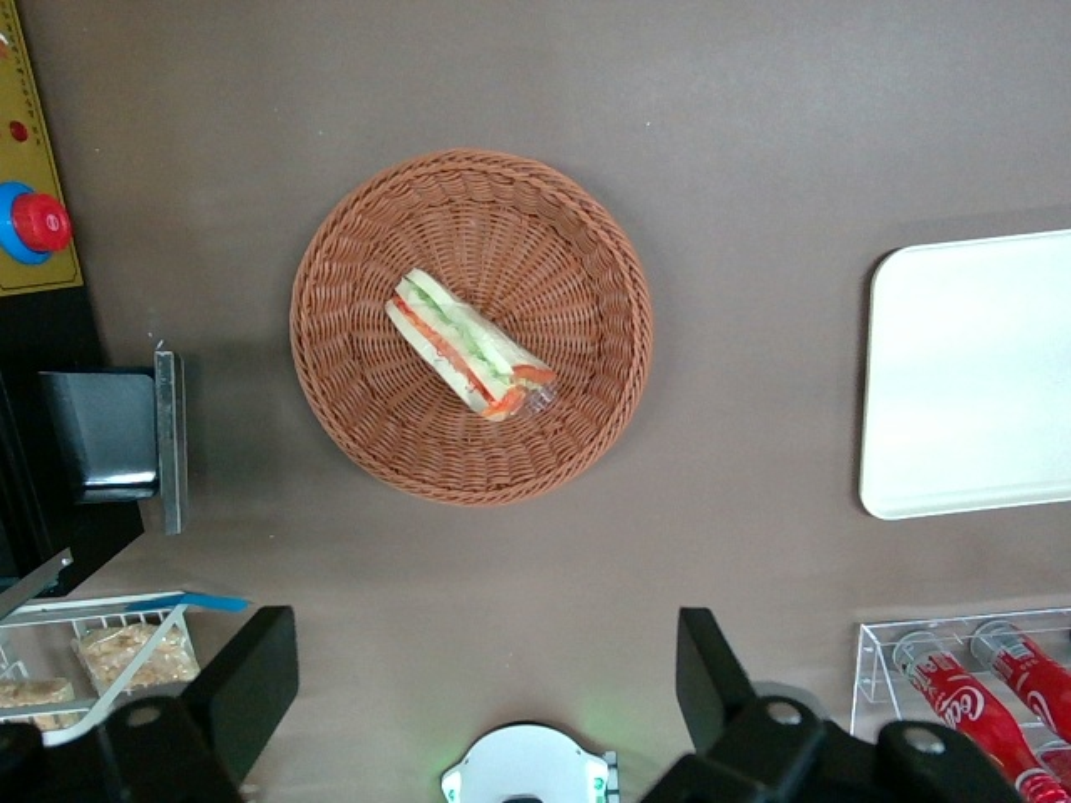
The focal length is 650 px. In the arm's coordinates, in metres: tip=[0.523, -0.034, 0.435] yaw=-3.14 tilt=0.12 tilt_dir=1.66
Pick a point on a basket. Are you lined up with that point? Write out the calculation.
Basket: pixel (496, 225)
Where the gripper would land: (515, 351)
Error right in the image ~ -0.016 m
Error up in the image ~ 0.091 m
Image right, in the arm's axes = (cos(yaw), sin(yaw)) = (cos(-3.14), sin(-3.14)) = (-1.000, -0.002)
Image up, in the arm's axes = (-sin(yaw), cos(yaw)) = (0.002, -1.000)
Move = error right * image right + error up * image up = -0.016 * (-1.000, -0.002) + 0.091 * (0.002, -1.000) = (0.016, -0.091) m
Goal = tip + move = (0.523, -0.034) + (0.016, -0.091) = (0.539, -0.125) m
Distance to move = sqrt(0.016**2 + (-0.091)**2) = 0.092 m
Lined up (within 0.02 m)? 0.092 >= 0.02, so no
